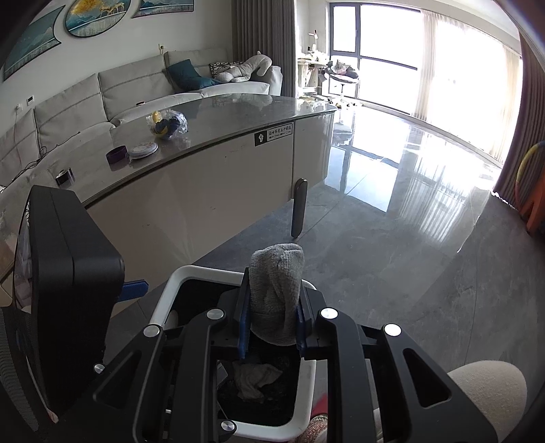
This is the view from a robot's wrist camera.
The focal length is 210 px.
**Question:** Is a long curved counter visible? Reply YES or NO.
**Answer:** YES

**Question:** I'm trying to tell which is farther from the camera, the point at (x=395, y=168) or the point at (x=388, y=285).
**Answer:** the point at (x=395, y=168)

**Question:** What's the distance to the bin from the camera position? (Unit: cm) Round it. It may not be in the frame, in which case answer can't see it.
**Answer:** 26 centimetres

